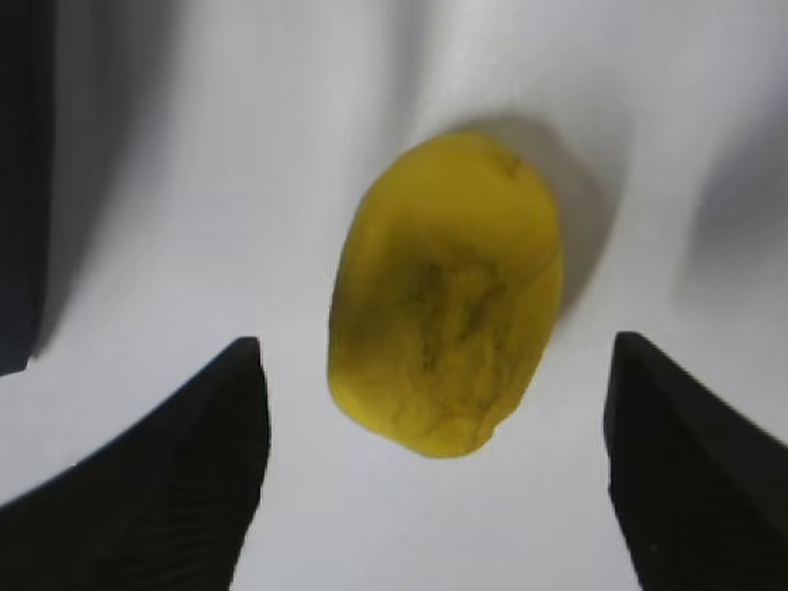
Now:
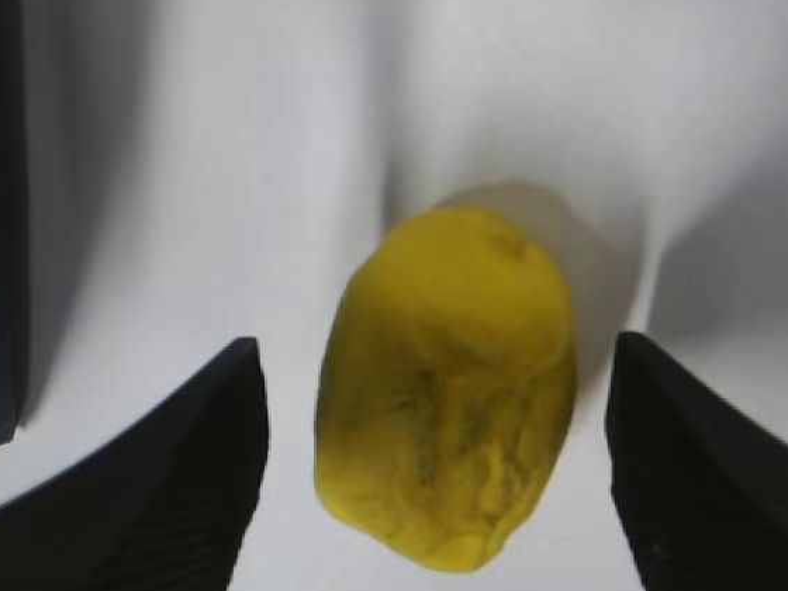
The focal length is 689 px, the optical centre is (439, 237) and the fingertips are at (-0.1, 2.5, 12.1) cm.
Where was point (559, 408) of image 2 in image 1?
[546, 304]
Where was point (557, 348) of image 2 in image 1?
[546, 250]
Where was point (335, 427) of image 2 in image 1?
[349, 320]
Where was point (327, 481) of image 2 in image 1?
[340, 373]
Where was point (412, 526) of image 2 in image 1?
[415, 408]
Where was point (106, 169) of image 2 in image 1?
[132, 105]
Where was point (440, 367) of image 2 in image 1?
[445, 264]
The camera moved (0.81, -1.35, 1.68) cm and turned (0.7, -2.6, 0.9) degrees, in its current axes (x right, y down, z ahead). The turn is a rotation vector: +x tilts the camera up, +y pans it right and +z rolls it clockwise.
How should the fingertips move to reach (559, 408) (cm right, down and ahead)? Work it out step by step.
In image 1: (546, 304)
Lens distortion: small
With the camera's turn undone = (546, 304) rotated by (-0.7, 2.6, -0.9) degrees = (580, 311)
Disparity in y = 311 - 408 = -97 px
Pixels from centre = 311 - 237 = 74 px
Depth = (focal length · move down - pixels from centre · move ahead) / disparity = (689 · (-1.35) - 74 · 1.68) / (-97) = (-930.15 - 124.32) / (-97) = -1054.47 / (-97) = 10.9 cm
Right of the camera = (x - centre x) · depth / focal length = (559 - 439) · 10.9 / 689 = 1.9 cm
Down from the camera = (y - centre y) · depth / focal length = (408 - 237) · 10.9 / 689 = 2.7 cm
From the fingertips = (right, down, depth) - fingertips = (1.9, 2.7, 10.9) - (-0.1, 2.5, 12.1) = (2.0, 0.2, -1.2) cm
Between the fingers? yes
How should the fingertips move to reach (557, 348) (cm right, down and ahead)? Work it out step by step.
In image 1: (546, 250)
Lens distortion: small
With the camera's turn undone = (546, 250) rotated by (-0.7, 2.6, -0.9) degrees = (579, 257)
Disparity in y = 257 - 348 = -91 px
Pixels from centre = 257 - 237 = 20 px
Depth = (focal length · move down - pixels from centre · move ahead) / disparity = (689 · (-1.35) - 20 · 1.68) / (-91) = (-930.15 - 33.6) / (-91) = -963.75 / (-91) = 10.6 cm
Right of the camera = (x - centre x) · depth / focal length = (557 - 439) · 10.6 / 689 = 1.8 cm
Down from the camera = (y - centre y) · depth / focal length = (348 - 237) · 10.6 / 689 = 1.7 cm
From the fingertips = (right, down, depth) - fingertips = (1.8, 1.7, 10.6) - (-0.1, 2.5, 12.1) = (1.9, -0.8, -1.5) cm
Between the fingers? maybe
